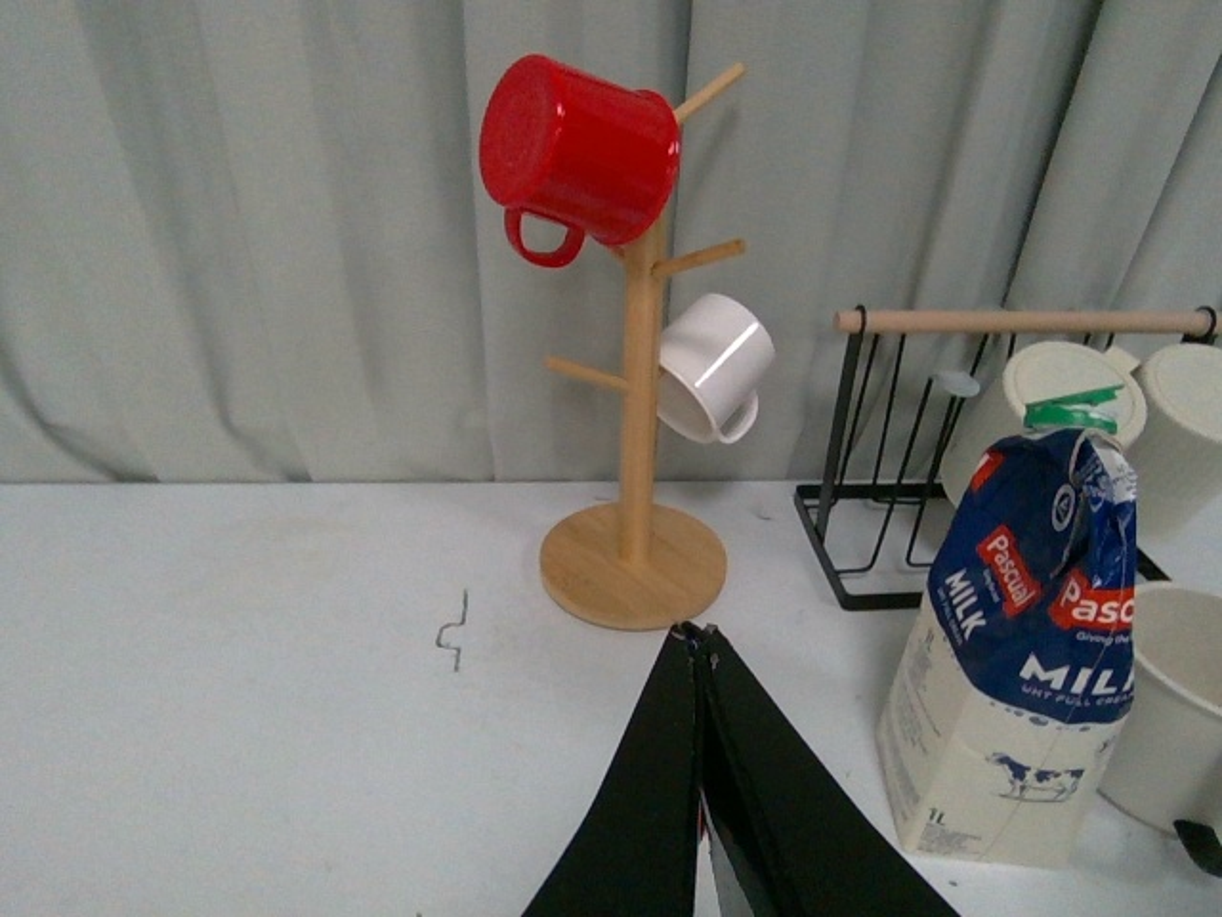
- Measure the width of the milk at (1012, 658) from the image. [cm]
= 9.0
